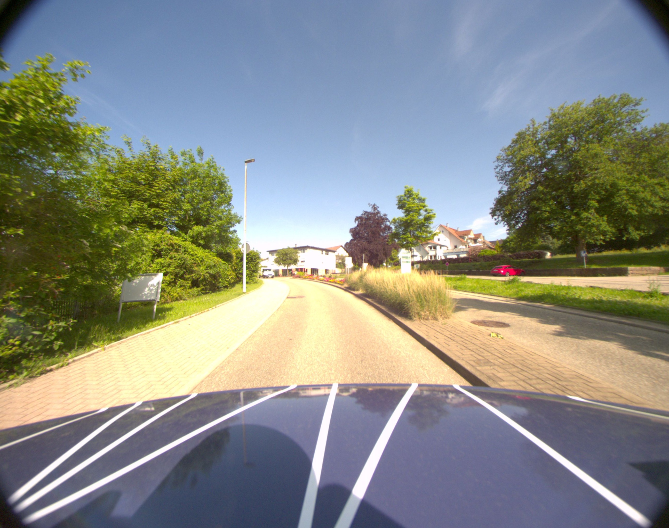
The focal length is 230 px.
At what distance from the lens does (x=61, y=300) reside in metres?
4.25

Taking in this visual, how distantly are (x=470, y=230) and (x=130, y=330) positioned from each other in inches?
3380

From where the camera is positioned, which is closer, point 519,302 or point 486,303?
point 519,302

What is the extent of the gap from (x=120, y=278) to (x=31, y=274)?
1.99 metres

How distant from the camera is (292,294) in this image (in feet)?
48.0

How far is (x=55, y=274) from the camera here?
3.62m

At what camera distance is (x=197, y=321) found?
6.93 m

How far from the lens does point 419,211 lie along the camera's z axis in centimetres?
2431

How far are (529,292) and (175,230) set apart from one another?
62.0 feet

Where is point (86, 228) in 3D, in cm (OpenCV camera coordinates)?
(-508, -78, 479)

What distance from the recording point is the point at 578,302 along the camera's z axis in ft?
24.7

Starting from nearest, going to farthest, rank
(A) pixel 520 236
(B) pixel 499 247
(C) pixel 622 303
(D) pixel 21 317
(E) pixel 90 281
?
(D) pixel 21 317, (E) pixel 90 281, (C) pixel 622 303, (A) pixel 520 236, (B) pixel 499 247

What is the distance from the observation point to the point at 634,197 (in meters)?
21.9

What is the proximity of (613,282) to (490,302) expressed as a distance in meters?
17.6

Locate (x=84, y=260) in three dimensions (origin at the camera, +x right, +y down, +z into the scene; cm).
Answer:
(-484, -11, 452)

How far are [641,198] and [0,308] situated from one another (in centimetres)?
3787

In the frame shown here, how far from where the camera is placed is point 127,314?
8234mm

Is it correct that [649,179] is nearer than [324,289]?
No

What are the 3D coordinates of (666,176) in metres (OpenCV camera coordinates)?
(30.43, -8.28, 21.64)

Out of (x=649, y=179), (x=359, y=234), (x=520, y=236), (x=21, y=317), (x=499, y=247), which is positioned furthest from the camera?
(x=499, y=247)

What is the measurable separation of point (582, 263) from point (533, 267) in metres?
4.70

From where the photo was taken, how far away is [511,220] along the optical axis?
3198cm

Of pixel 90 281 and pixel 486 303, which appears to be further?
pixel 486 303
